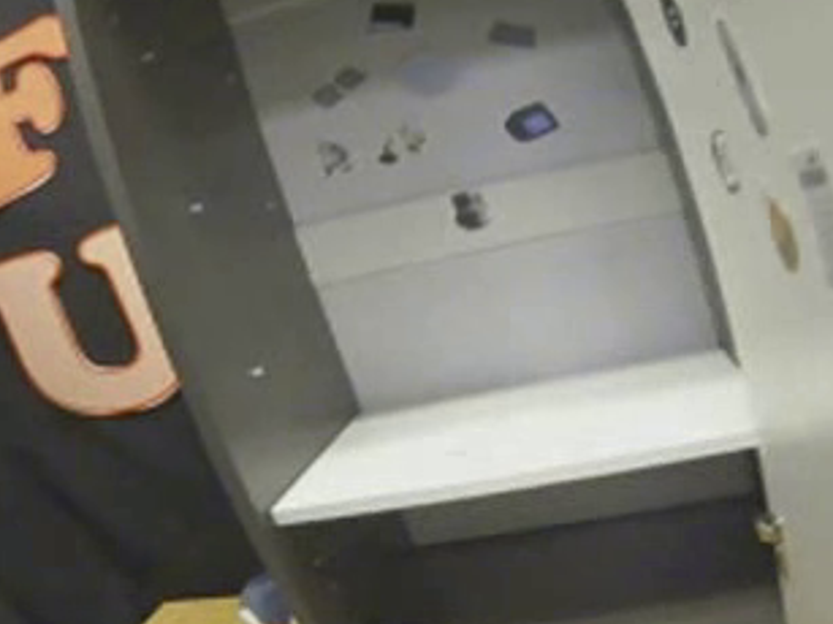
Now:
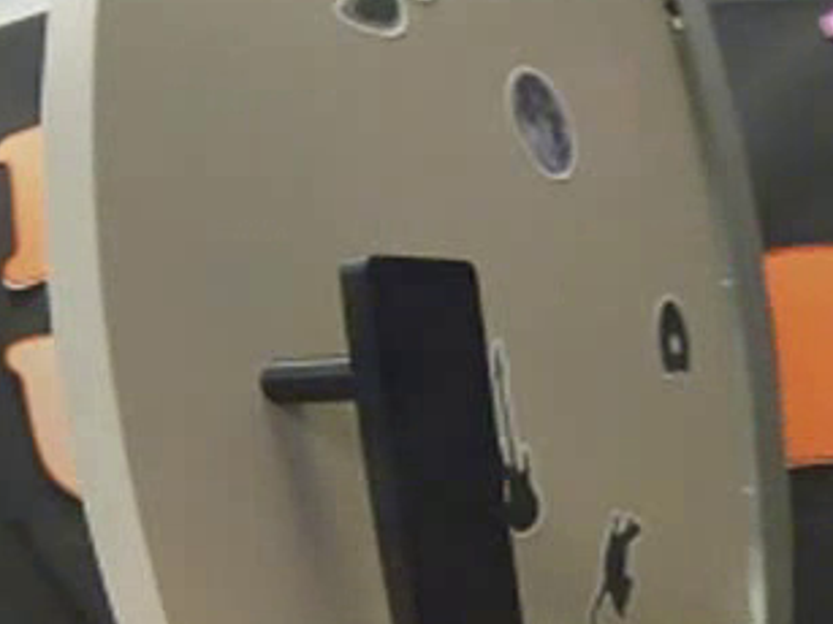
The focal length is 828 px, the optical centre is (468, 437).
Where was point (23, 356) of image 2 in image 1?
out of view
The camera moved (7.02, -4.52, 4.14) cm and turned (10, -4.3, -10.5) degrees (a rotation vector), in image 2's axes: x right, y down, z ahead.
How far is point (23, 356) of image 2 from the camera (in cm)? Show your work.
Match in image 1: out of view, so can't triangulate
Depth by eye ≈ 92.1 cm
